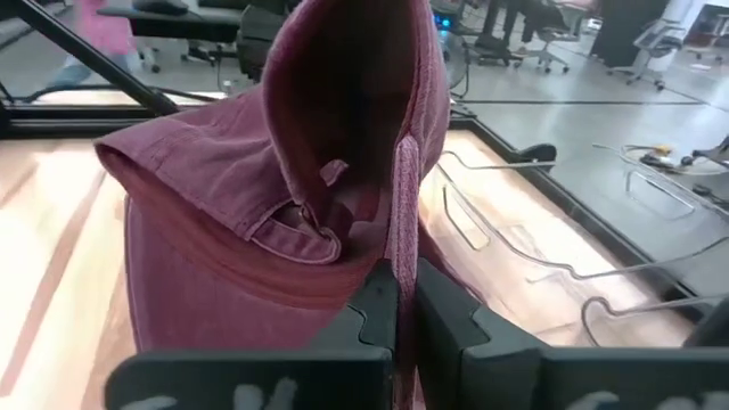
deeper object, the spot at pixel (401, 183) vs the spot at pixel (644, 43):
the spot at pixel (644, 43)
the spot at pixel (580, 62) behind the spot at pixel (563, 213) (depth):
435.7 centimeters
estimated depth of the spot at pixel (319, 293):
16.1 centimeters
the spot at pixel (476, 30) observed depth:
425.0 centimeters
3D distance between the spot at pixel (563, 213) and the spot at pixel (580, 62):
542.1 centimeters
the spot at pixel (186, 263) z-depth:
18.1 centimeters
